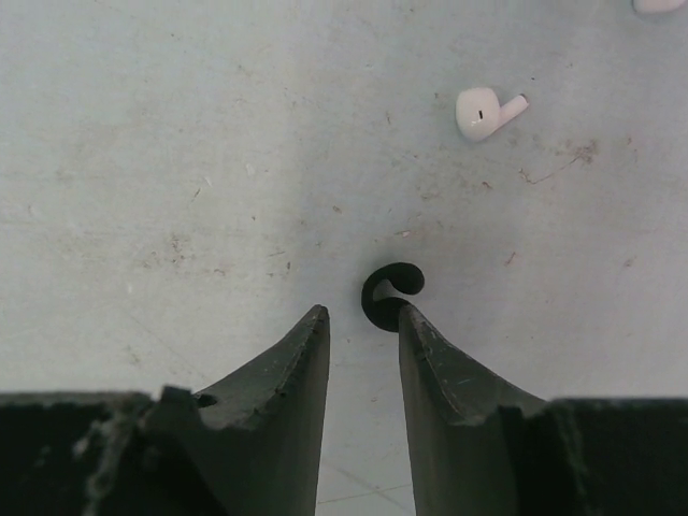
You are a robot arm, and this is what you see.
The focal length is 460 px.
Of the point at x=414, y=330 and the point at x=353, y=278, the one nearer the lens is the point at x=414, y=330.
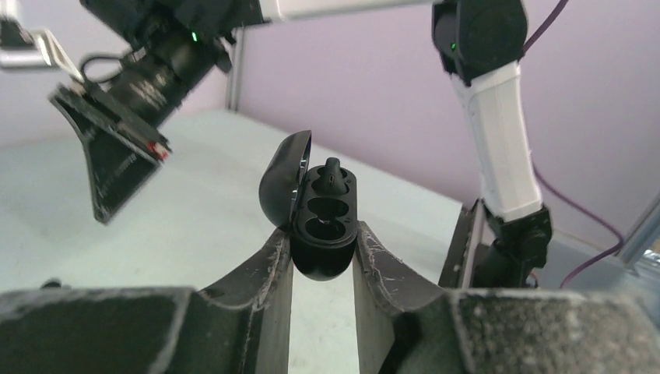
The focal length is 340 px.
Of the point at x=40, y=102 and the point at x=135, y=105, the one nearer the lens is the point at x=135, y=105.
